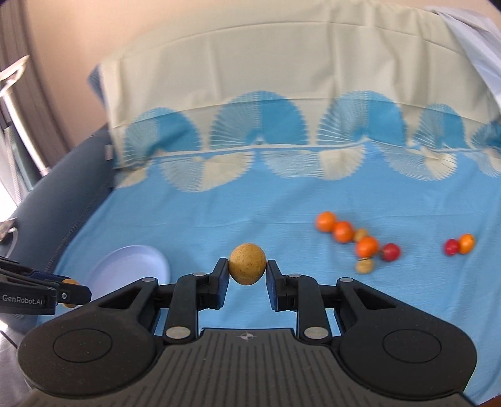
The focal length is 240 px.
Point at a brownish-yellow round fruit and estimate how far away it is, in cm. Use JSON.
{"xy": [247, 259], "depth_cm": 12.8}
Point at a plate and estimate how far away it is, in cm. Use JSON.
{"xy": [131, 263], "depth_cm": 40.0}
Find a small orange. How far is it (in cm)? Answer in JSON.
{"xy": [324, 222], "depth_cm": 38.0}
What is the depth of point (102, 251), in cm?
44.4
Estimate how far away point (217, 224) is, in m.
0.451
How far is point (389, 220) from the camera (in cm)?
37.4
